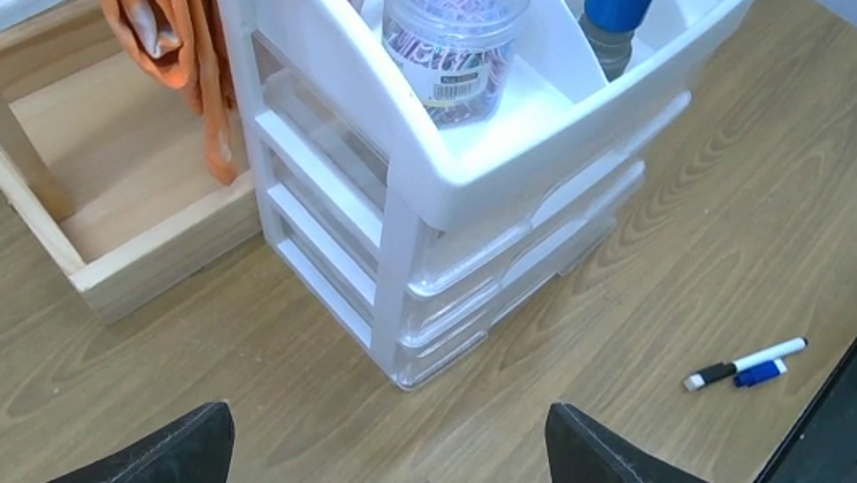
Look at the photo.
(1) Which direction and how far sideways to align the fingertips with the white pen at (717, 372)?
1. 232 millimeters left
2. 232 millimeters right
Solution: 2
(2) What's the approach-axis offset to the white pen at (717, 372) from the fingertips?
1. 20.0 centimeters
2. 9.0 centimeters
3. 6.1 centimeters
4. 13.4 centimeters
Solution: 1
